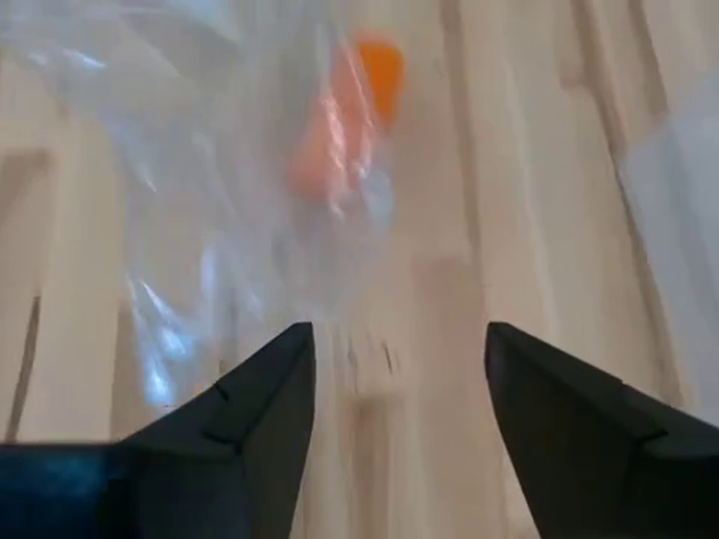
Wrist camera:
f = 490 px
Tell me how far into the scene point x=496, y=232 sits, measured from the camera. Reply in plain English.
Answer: From the lens, point x=496, y=232 is about 31.7 cm away.
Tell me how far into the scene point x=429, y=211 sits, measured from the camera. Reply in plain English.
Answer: From the lens, point x=429, y=211 is about 31.5 cm away.
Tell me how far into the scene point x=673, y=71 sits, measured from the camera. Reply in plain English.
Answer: From the lens, point x=673, y=71 is about 38.2 cm away.
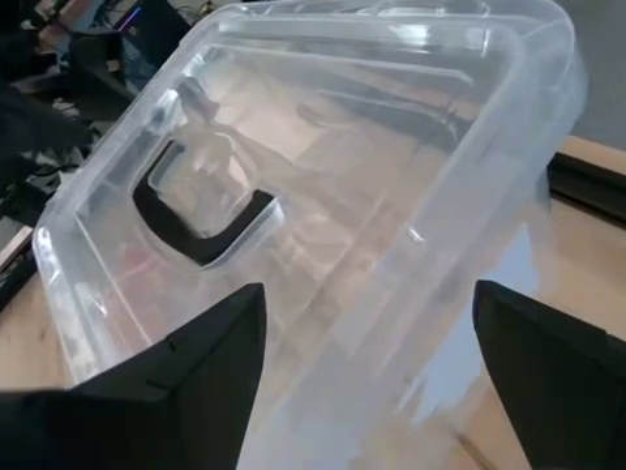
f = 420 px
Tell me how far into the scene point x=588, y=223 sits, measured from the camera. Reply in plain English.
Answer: From the lens, point x=588, y=223 is about 22.5 cm away.
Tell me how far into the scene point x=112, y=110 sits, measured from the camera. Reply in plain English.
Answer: From the lens, point x=112, y=110 is about 33.3 cm away.
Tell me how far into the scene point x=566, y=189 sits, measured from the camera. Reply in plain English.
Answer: From the lens, point x=566, y=189 is about 24.1 cm away.
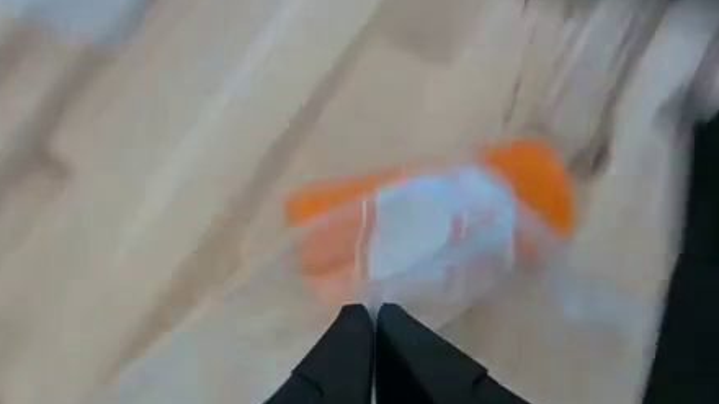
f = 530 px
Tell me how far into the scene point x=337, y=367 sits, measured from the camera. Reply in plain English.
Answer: From the lens, point x=337, y=367 is about 7.4 cm away.
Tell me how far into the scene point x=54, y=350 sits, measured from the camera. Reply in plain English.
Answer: From the lens, point x=54, y=350 is about 21.7 cm away.
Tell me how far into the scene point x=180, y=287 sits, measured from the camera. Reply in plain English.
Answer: From the lens, point x=180, y=287 is about 23.5 cm away.
